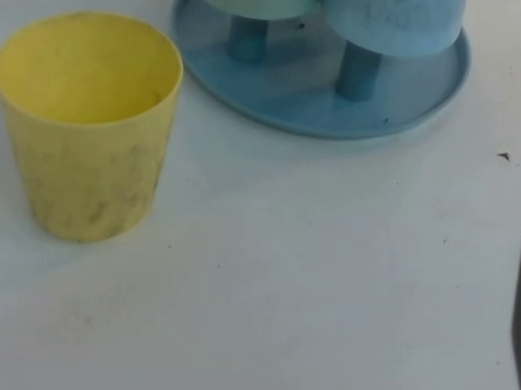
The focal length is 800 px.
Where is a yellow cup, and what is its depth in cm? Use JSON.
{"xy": [87, 82], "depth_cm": 38.0}
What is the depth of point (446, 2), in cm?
40.5
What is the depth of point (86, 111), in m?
0.39
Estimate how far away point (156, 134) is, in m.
0.34
